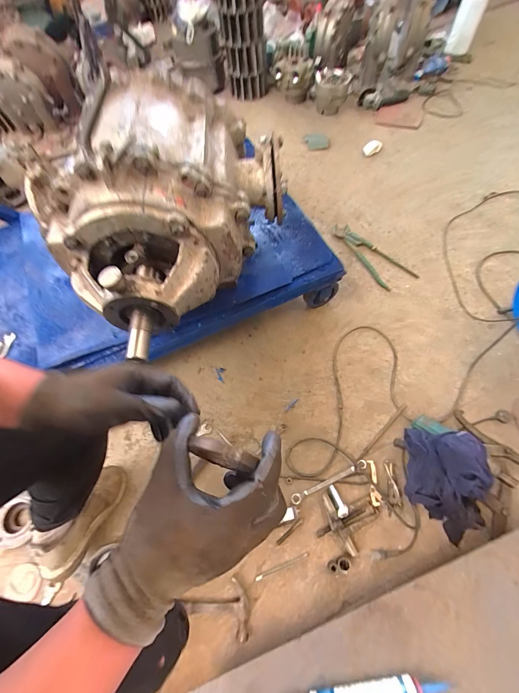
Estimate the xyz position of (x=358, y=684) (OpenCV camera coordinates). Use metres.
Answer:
(0.208, 0.708, 0.633)

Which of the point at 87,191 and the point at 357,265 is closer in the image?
the point at 87,191

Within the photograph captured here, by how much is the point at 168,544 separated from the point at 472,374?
3.802 ft

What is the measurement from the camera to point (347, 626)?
68.8 centimetres

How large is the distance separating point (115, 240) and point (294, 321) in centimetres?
67.4

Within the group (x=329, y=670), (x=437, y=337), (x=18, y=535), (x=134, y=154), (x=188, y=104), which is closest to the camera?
(x=134, y=154)

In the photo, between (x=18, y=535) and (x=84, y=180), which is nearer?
(x=84, y=180)

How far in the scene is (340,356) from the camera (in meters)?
1.082

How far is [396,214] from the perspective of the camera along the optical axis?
4.422ft

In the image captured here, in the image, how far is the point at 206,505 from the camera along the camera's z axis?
0.810 feet

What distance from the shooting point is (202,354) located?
1.122 metres

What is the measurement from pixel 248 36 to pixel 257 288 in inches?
53.55

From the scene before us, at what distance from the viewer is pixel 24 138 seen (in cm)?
170.0

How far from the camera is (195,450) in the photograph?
0.296m

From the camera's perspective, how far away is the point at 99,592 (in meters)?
0.230

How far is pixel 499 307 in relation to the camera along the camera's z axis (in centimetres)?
115.7

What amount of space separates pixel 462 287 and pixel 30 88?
7.264 ft

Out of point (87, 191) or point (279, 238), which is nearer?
point (87, 191)

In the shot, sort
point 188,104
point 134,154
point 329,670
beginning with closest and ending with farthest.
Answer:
point 134,154 → point 329,670 → point 188,104

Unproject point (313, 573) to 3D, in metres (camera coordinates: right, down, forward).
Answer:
(0.148, 0.619, 0.824)

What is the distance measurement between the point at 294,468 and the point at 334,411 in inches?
8.79

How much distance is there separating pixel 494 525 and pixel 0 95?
8.741 ft

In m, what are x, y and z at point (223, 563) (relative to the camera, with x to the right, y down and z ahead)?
(-0.029, 0.174, 0.242)
